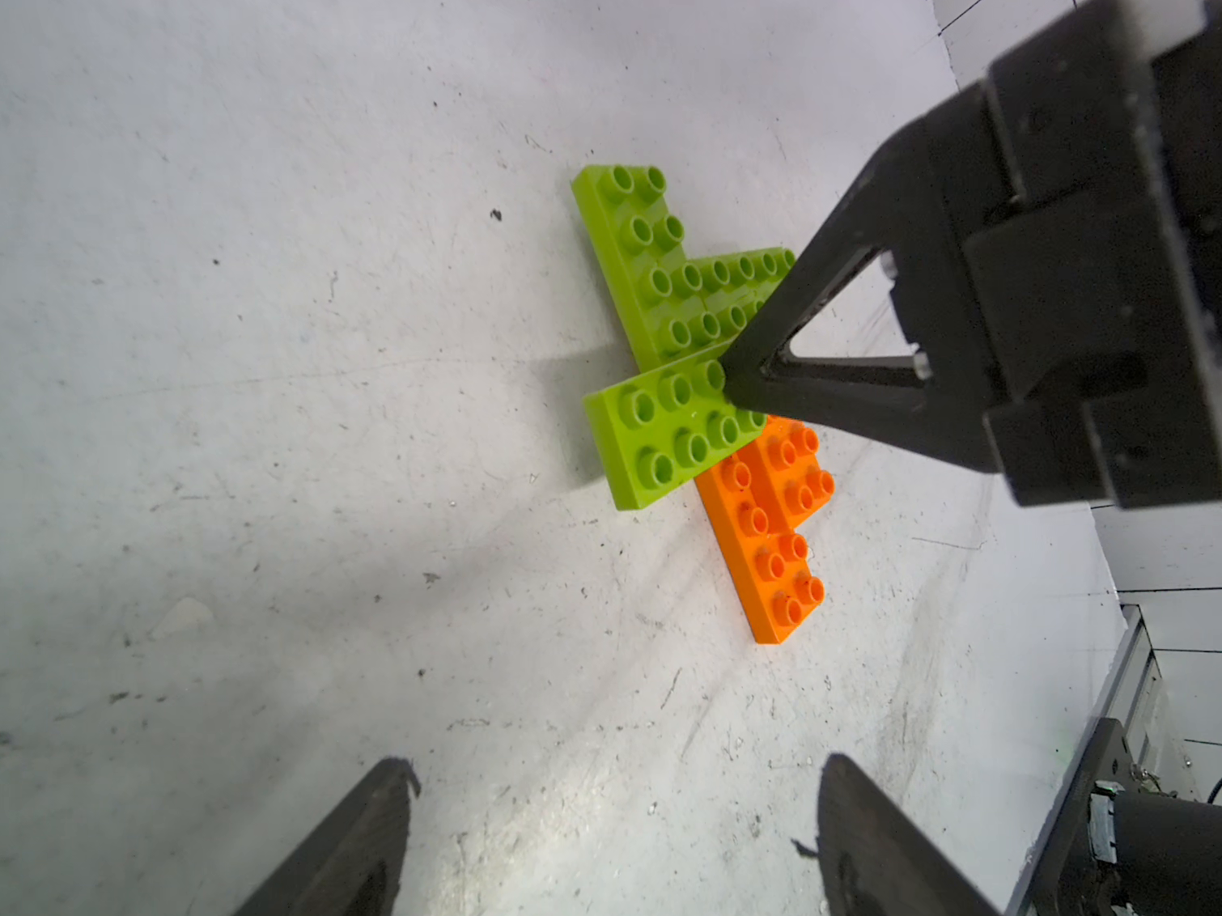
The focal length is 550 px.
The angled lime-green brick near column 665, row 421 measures 3.0 centimeters across.
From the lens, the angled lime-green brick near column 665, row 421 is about 15.3 centimeters away.
